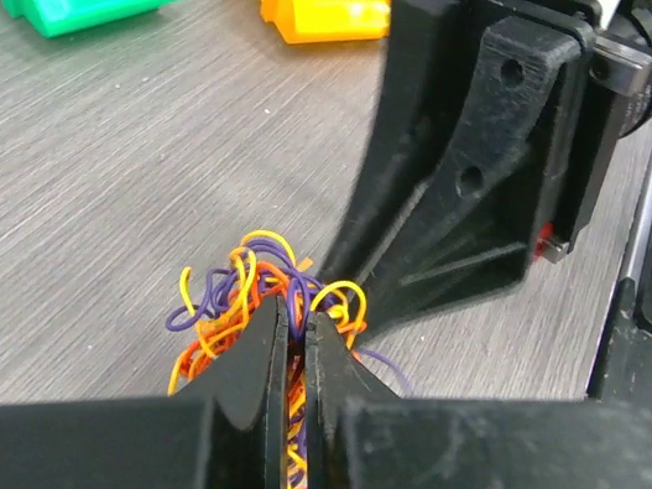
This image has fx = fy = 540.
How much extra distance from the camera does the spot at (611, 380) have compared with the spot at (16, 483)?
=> About 12.7 in further away.
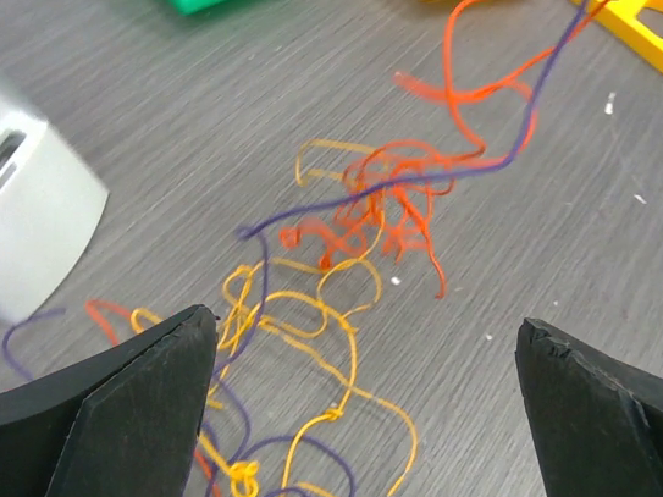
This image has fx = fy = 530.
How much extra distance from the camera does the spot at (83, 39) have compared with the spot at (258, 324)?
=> About 4.1 in further away.
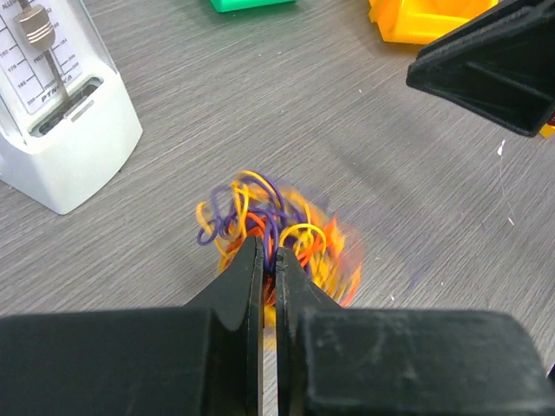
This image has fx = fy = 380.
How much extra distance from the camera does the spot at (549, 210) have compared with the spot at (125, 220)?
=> About 4.1 in further away.
